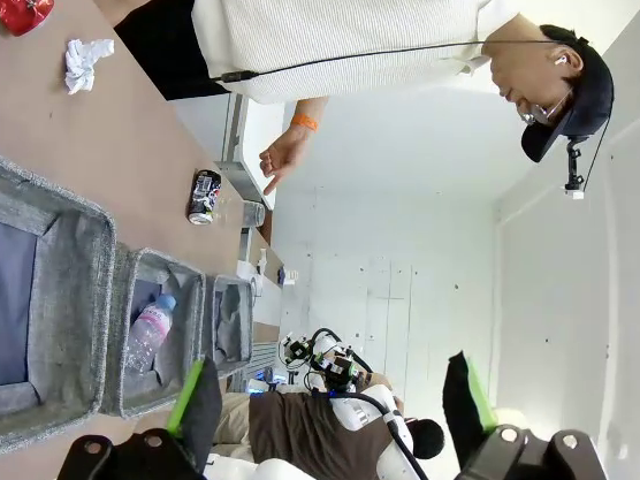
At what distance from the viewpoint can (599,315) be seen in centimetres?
203.0

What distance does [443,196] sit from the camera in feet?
12.98

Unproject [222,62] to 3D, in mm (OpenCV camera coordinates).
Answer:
(-174, -323, 699)

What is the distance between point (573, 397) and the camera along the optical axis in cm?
214.9

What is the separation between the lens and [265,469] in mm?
895

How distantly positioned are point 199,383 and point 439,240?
3911 millimetres

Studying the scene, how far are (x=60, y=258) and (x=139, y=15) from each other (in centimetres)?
52.1

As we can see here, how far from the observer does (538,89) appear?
648 millimetres

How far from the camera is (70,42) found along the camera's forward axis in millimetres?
390

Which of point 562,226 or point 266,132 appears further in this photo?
point 562,226

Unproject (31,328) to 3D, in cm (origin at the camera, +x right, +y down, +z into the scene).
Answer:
(-30.9, 9.2, 36.7)

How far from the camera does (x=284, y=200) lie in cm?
402.0

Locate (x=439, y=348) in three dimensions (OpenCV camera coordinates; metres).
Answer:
(1.090, 0.976, 3.620)

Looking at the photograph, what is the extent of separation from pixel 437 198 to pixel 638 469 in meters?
3.00

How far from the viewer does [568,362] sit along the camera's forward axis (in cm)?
230.5

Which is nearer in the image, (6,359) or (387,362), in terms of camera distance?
(6,359)

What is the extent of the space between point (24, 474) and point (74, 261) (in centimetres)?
25.6

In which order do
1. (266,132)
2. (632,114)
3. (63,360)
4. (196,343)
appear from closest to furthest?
(63,360) → (196,343) → (266,132) → (632,114)

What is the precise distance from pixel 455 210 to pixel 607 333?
215.7 centimetres

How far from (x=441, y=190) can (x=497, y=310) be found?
124.1 centimetres

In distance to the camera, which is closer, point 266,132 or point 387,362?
point 266,132

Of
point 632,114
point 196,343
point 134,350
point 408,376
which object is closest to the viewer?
point 134,350

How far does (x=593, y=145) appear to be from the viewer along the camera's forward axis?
2183 mm
